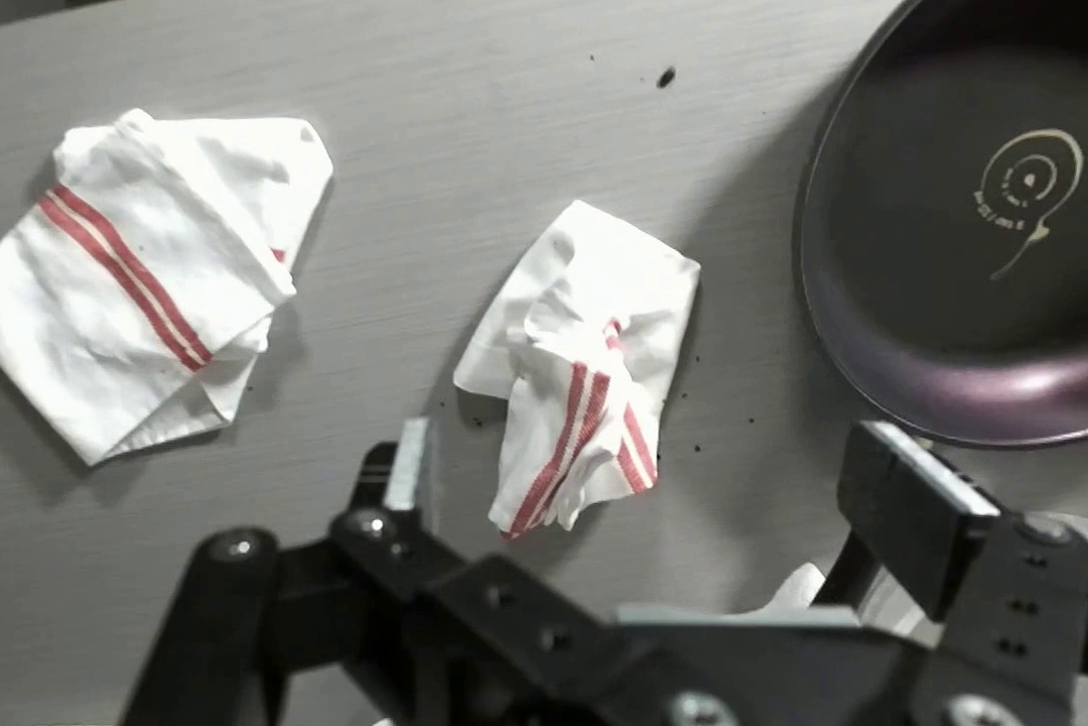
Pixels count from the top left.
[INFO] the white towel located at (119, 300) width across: 15.5 cm.
